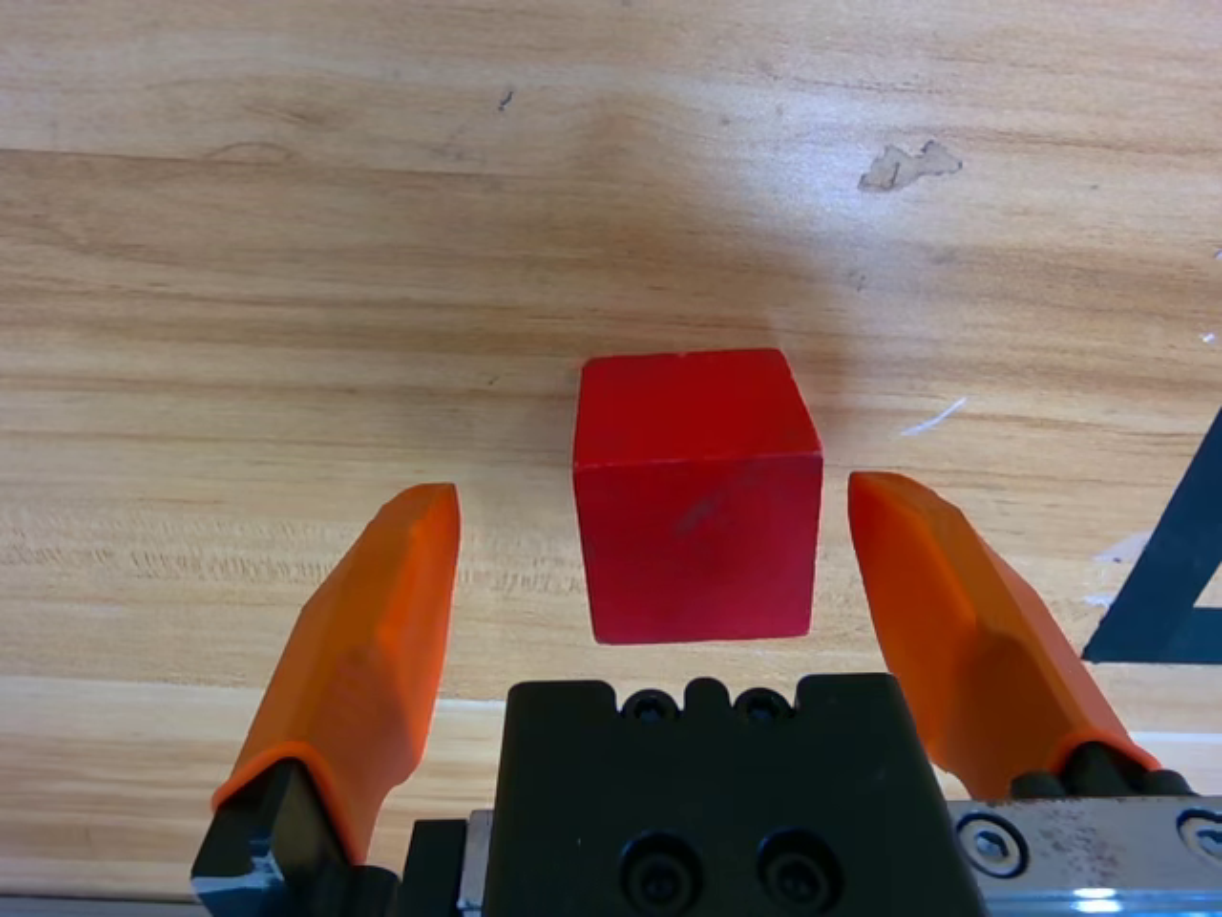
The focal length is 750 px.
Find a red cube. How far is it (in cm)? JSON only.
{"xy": [699, 493], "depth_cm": 12.1}
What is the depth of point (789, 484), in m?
0.119
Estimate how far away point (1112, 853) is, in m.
0.068
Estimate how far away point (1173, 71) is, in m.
0.123
